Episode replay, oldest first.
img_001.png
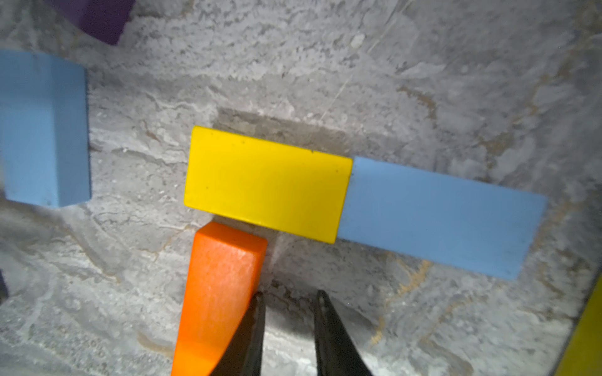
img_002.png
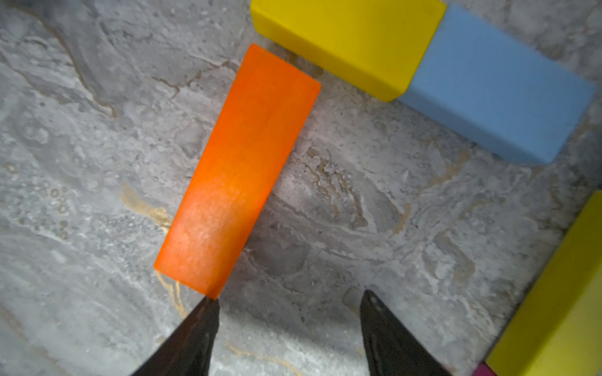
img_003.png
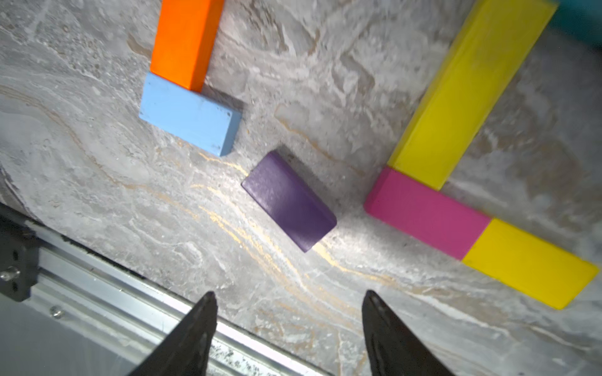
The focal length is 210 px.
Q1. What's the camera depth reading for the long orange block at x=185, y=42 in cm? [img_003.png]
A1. 12.3 centimeters

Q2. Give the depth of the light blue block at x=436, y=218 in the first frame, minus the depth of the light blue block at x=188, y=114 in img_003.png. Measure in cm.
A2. -6.4 centimeters

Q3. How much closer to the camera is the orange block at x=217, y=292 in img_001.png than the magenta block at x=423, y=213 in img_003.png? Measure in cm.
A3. 3.7 centimeters

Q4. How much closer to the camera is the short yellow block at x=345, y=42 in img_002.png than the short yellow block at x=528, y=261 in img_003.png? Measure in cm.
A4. 4.6 centimeters

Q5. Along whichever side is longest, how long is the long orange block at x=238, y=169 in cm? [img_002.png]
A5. 8.7 centimeters

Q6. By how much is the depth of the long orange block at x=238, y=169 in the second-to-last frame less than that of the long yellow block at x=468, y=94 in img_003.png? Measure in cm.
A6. 2.8 centimeters

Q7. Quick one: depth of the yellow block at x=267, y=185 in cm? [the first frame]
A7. 7.4 centimeters

